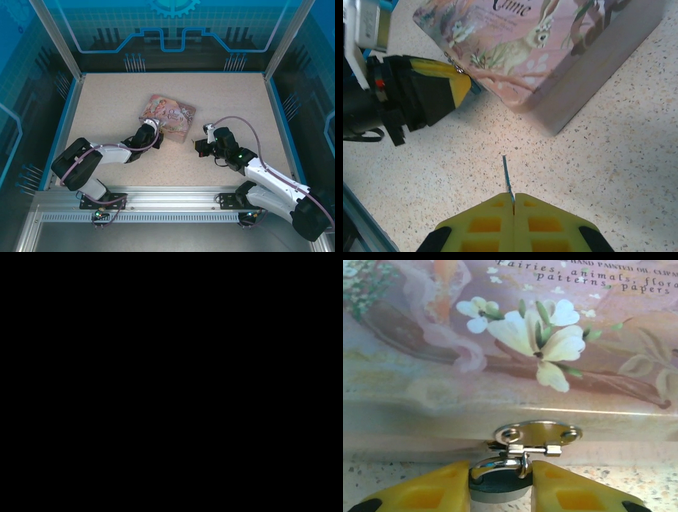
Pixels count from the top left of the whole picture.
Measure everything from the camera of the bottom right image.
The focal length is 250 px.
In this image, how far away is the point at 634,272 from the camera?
0.314 feet

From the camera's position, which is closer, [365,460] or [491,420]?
[491,420]

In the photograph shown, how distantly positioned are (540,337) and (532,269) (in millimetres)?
27

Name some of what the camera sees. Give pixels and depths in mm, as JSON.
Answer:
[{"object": "silvery hasp", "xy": [538, 436], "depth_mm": 68}, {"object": "tin", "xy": [485, 327], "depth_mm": 68}]

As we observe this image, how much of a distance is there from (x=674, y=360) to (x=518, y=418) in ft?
0.187

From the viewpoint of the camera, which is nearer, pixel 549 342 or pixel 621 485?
pixel 549 342

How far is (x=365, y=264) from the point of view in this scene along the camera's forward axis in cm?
6.9

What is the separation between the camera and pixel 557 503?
0.205 feet

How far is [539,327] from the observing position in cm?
7.5

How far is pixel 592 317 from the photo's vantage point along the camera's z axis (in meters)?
0.082

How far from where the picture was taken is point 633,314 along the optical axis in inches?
3.41

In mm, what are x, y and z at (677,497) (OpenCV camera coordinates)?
(99, 67, 152)

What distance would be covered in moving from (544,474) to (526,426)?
25mm

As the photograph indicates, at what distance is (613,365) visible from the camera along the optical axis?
0.076m

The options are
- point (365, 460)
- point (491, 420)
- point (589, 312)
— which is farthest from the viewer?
point (365, 460)

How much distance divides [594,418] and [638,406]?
0.014m

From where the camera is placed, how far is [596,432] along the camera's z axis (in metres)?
0.072

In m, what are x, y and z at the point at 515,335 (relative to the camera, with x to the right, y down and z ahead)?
(0.001, -0.014, 0.070)
